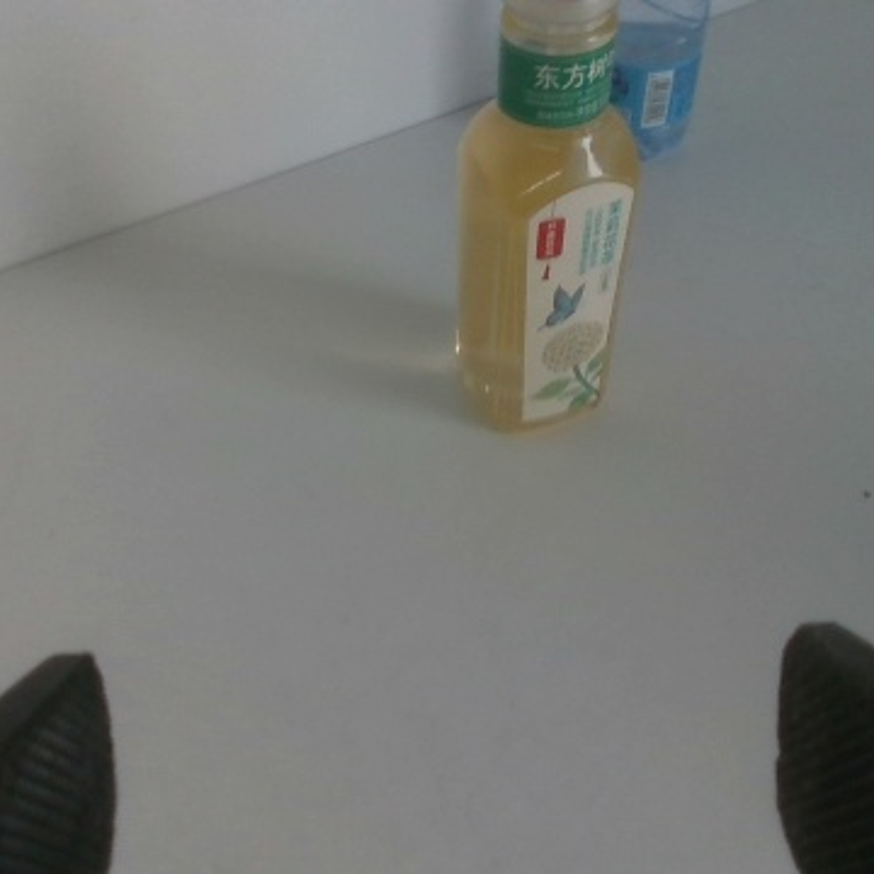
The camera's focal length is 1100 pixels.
end effector move to the bottle seen at (547, 149) (L/R, U/D, F/B) (mm): right: 41; up: 29; forward: 294
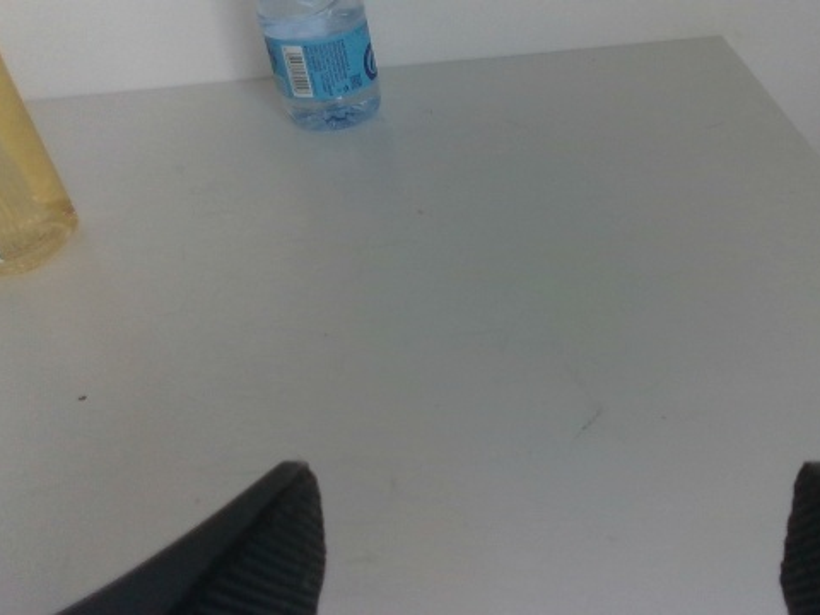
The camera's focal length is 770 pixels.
end effector move to the bottle seen at (313, 28) (L/R, U/D, F/B) (mm): left: 135; up: 66; forward: 412
